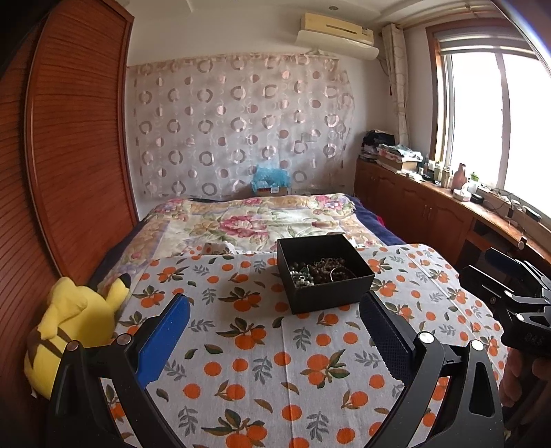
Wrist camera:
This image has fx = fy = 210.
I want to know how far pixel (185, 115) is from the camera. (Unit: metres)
about 1.668 m
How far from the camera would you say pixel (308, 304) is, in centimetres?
about 28.9 cm
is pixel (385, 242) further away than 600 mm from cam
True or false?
true
